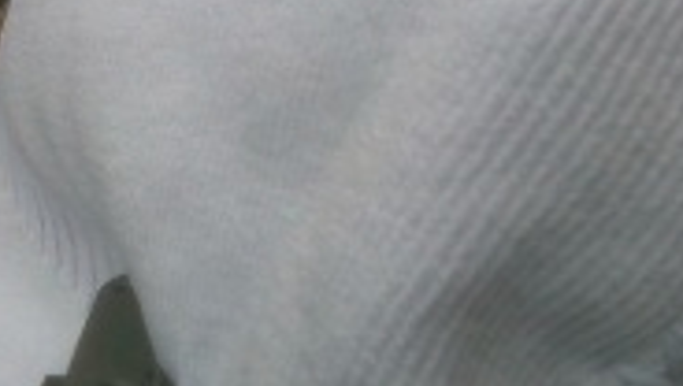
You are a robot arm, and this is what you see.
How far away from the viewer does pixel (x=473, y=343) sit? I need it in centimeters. around 6 cm
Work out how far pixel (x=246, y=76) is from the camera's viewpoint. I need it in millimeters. around 76 mm
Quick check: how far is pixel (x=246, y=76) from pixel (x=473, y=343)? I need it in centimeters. around 3 cm
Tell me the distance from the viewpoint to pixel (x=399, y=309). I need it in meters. around 0.06 m
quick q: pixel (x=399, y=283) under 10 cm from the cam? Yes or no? yes
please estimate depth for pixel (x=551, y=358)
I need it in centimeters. around 6 cm
